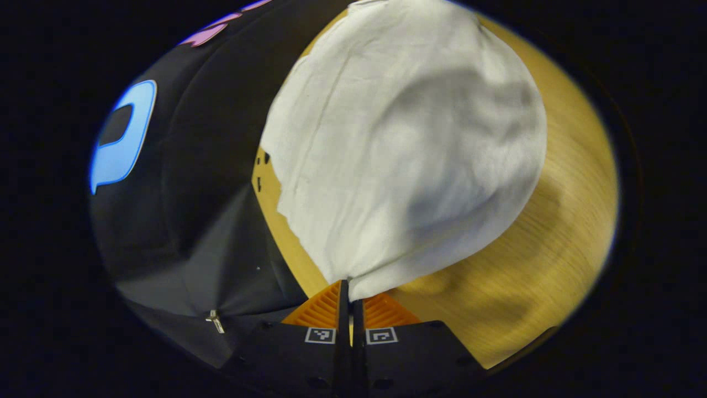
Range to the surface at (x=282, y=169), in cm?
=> 30.2
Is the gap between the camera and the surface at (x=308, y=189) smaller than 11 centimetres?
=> no
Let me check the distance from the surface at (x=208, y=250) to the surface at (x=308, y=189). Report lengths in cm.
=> 51.0
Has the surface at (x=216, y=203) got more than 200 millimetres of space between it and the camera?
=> yes
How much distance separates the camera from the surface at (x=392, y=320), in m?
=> 0.079
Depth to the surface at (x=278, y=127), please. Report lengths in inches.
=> 13.1
